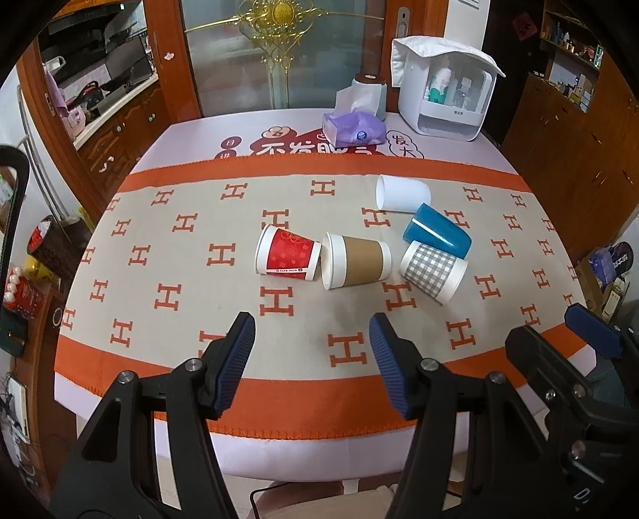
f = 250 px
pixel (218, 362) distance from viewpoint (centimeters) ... 8.0
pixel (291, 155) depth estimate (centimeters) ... 53.7
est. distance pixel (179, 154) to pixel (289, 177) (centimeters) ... 34.7
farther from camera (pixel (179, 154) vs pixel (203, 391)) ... pixel (179, 154)
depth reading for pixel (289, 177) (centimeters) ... 49.1
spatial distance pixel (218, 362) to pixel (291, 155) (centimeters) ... 52.9
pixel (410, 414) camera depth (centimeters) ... 6.4
